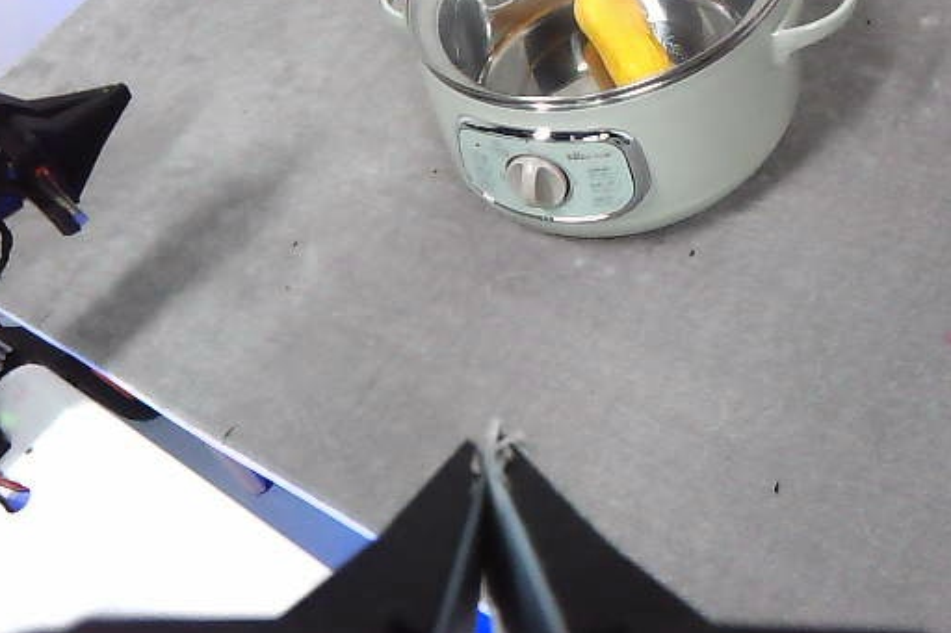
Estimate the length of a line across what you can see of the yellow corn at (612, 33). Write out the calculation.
Real span ~ 4.0 cm
Opposite edges: (590, 45), (644, 16)
Span in the image = sqrt((644 - 590)**2 + (45 - 16)**2) = 61 px
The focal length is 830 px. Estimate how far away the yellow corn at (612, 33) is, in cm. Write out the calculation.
Distance = focal length * real span / span in the image = 830 * 4.0 / 61 = 54.4 cm
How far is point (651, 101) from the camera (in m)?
0.45
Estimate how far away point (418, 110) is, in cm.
68.2
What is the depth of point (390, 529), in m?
0.10
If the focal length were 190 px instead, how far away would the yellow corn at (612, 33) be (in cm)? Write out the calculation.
Distance = focal length * real span / span in the image = 190 * 4.0 / 61 = 12.5 cm
